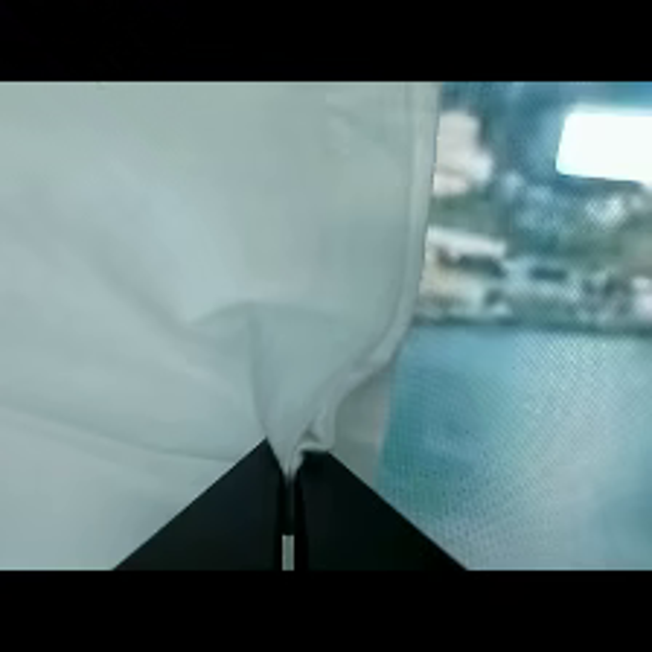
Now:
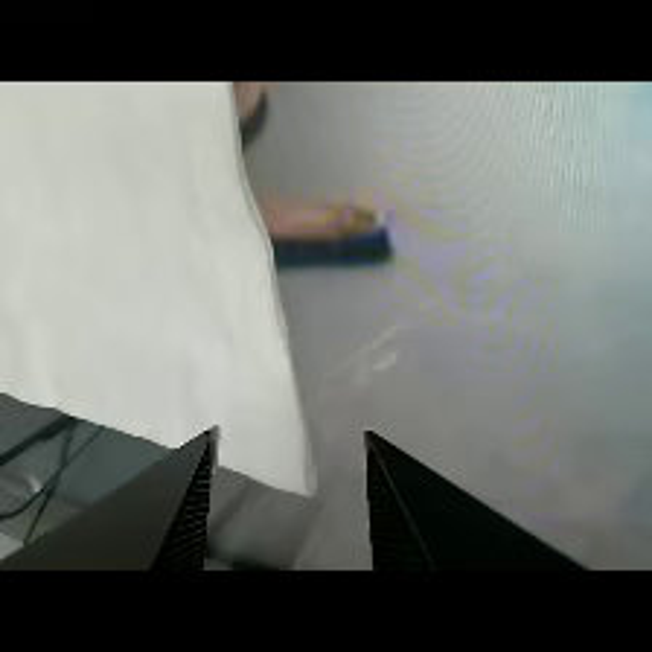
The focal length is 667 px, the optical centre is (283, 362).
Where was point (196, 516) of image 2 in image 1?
on the gripper
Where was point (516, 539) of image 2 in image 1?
on the gripper
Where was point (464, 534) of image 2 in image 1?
on the gripper
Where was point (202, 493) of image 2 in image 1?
on the gripper
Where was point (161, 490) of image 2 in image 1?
on the gripper
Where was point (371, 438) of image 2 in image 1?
on the gripper
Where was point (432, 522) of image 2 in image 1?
on the gripper
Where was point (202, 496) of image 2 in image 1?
on the gripper
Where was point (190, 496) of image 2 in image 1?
on the gripper
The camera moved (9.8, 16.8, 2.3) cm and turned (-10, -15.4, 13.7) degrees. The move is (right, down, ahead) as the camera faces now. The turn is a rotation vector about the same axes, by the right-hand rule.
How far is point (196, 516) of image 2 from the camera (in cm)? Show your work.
Same point in image 1: it moves with the camera, so can't triangulate
Depth by eye ≈ 17.3 cm
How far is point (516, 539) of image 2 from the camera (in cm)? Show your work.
Same point in image 1: it moves with the camera, so can't triangulate
Depth by eye ≈ 13.1 cm
